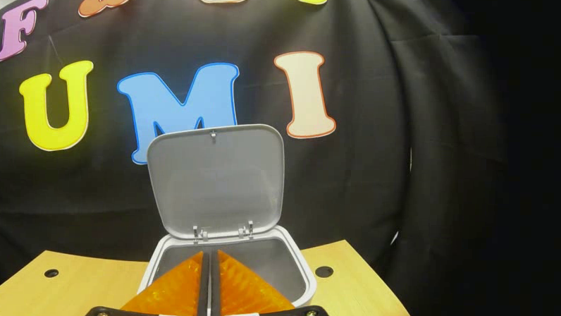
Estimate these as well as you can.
Need depth of the raised lid @ (216,182) from the camera.
around 0.305 m
depth of pixel (70,260)
around 0.400 m
which one closer to camera, pixel (401,156) or pixel (56,146)?
pixel (56,146)
what depth is pixel (213,69) at
around 0.537 m
Calculate the distance from the raised lid @ (216,182) to pixel (106,142).
around 0.414 m
Find the distance between pixel (72,177) and the camera.
around 0.441 m
